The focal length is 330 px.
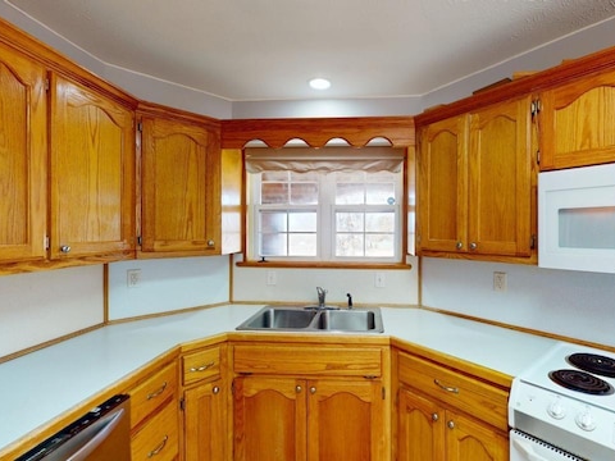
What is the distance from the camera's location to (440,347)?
1530mm

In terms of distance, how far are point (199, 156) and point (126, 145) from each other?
0.39 meters

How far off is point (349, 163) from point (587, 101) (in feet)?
4.61

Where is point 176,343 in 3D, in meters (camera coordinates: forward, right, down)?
(1.72, -0.63, 0.56)

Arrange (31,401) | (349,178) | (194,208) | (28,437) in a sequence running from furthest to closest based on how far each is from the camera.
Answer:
(349,178)
(194,208)
(31,401)
(28,437)

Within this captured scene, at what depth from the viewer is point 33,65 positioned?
132cm

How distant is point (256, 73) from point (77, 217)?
1.24 metres

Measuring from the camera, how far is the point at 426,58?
5.79 feet

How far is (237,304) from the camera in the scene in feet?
8.21

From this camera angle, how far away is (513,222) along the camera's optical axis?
144 centimetres

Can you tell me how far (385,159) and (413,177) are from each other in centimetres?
34

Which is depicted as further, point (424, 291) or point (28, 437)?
point (424, 291)

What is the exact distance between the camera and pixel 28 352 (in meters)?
1.66

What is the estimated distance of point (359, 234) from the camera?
8.15 feet

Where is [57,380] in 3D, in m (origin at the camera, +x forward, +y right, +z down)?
(1.36, -0.92, 0.56)

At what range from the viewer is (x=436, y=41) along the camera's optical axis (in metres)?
1.60

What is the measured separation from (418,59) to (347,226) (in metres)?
1.21

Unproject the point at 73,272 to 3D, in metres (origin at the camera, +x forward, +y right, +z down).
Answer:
(1.90, -1.20, 0.22)

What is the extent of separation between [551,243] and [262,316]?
1.72 metres

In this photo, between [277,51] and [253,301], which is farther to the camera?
[253,301]

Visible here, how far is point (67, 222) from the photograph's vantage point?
4.86ft

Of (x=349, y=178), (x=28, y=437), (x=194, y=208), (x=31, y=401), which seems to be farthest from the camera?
(x=349, y=178)
